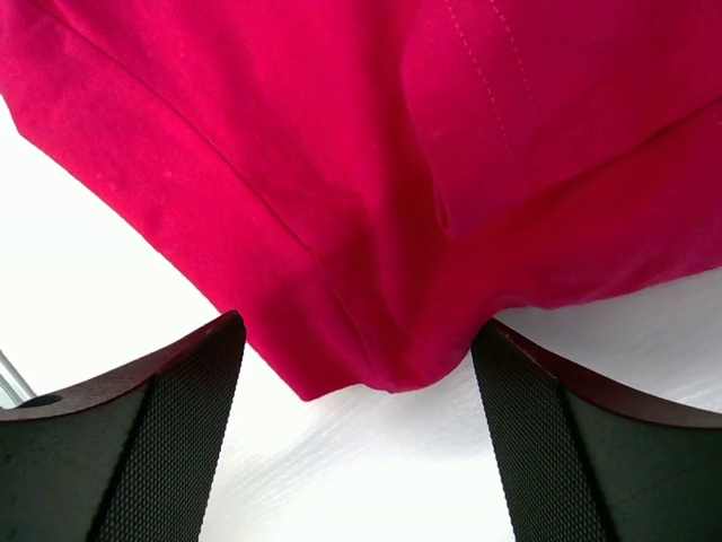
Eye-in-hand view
est. distance the surface at (190, 230) to the surface at (32, 17) - 0.099 meters
the surface at (493, 486) camera distance - 0.167 meters
the surface at (439, 376) camera range - 0.151 meters
depth reading for the surface at (393, 215) - 0.137 meters
